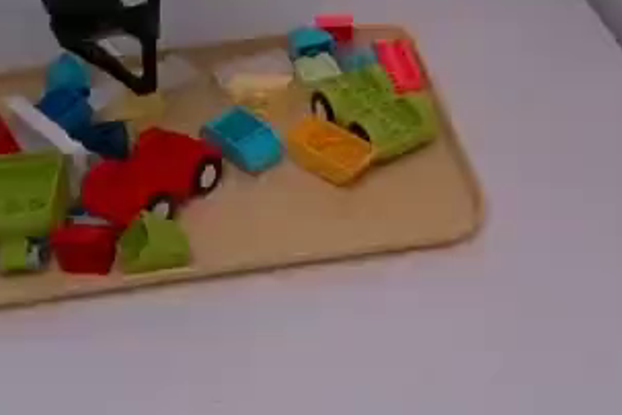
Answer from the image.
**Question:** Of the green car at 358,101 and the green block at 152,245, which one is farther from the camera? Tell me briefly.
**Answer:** The green car is deeper.

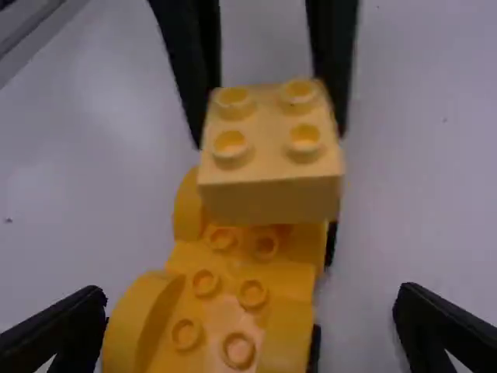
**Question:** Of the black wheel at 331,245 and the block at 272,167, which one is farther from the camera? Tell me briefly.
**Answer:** The black wheel is deeper.

